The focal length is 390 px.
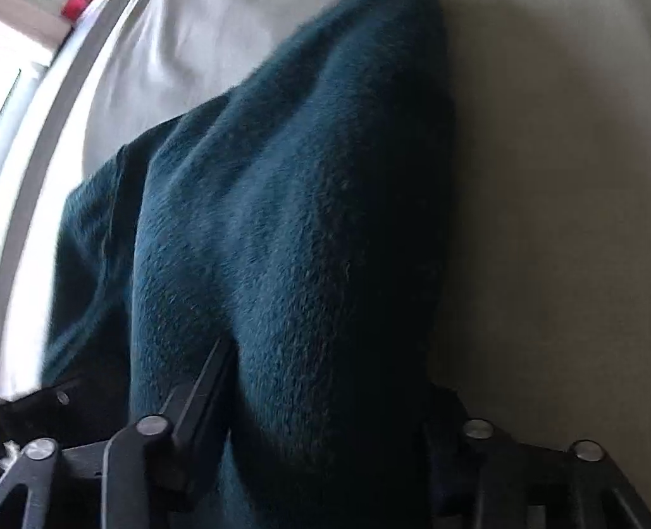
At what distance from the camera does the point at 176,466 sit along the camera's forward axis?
0.071m

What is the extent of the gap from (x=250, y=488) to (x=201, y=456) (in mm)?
23

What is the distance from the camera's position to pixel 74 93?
3.642ft

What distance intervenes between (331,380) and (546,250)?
0.291ft

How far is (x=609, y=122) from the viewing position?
11.6cm

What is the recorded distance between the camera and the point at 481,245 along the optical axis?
0.443ft

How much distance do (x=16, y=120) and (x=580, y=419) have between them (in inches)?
104.22

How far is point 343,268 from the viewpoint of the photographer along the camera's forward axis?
9.4 cm

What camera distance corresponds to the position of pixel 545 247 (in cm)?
12.2

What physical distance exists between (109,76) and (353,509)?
58.6 cm

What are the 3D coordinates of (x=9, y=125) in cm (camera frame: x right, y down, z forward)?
(-190.2, -81.7, 167.2)

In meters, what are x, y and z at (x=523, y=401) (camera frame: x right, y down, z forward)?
(0.065, 0.046, 0.112)

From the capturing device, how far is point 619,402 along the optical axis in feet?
0.310

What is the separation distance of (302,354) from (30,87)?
106.20 inches

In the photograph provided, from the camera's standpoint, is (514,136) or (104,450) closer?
(104,450)

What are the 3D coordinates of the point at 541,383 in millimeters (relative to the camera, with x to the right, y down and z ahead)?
(71, 40, 111)

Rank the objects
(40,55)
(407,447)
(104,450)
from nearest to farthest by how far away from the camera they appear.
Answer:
(104,450), (407,447), (40,55)

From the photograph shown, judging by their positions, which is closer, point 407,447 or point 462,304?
point 407,447

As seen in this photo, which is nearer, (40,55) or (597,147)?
(597,147)

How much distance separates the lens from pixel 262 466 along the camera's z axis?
9.1 cm

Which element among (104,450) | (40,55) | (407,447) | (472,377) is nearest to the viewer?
(104,450)

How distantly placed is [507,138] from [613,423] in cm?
11.4

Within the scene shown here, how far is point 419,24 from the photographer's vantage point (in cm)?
13.1
